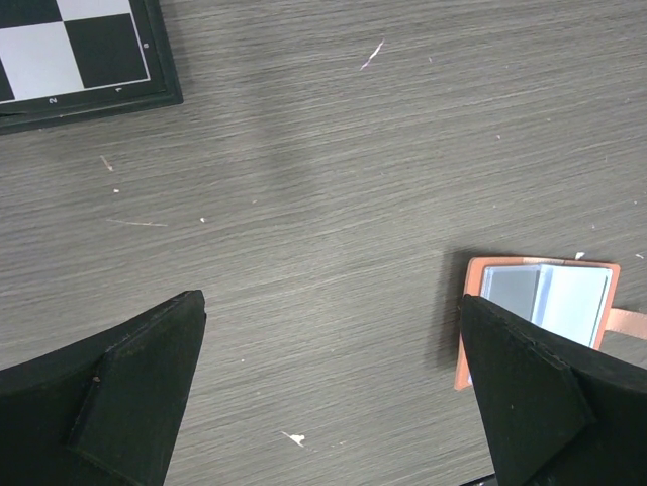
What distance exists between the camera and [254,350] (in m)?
0.325

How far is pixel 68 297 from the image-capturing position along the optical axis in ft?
0.955

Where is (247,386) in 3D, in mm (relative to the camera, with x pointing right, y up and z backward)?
(-57, -108, -330)

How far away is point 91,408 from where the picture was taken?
0.082m

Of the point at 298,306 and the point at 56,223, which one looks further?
the point at 298,306

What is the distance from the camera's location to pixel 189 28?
270mm

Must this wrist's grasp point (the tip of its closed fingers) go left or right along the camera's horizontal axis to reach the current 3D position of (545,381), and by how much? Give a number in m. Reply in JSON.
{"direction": "right", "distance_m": 0.043}

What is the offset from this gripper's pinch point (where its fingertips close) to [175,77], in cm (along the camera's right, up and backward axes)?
(-8.8, 11.5, -10.7)

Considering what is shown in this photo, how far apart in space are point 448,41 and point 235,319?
0.815ft

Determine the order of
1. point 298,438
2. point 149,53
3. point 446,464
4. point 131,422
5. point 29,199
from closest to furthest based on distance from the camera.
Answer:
1. point 131,422
2. point 149,53
3. point 29,199
4. point 298,438
5. point 446,464

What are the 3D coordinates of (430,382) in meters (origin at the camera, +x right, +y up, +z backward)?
(0.090, -0.116, -0.362)

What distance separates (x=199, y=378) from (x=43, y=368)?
253 millimetres

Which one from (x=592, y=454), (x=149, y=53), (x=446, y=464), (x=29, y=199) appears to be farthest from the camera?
(x=446, y=464)

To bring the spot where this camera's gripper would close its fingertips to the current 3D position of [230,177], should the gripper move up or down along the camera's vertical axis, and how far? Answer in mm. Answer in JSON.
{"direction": "up", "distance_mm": 62}

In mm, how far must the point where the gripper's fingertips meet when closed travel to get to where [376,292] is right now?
190

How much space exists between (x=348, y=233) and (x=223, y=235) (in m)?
0.088

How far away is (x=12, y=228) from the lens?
276mm

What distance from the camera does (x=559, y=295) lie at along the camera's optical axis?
359mm

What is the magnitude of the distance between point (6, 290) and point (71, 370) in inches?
10.11

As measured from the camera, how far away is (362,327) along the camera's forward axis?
33.8cm

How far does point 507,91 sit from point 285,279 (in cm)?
21.6

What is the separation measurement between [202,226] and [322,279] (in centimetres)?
9.3

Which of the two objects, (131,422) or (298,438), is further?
(298,438)

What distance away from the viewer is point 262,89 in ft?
0.939

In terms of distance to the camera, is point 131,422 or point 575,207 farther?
point 575,207

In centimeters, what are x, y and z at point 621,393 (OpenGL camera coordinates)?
(4.5, -2.2, -6.3)

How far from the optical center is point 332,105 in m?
0.297
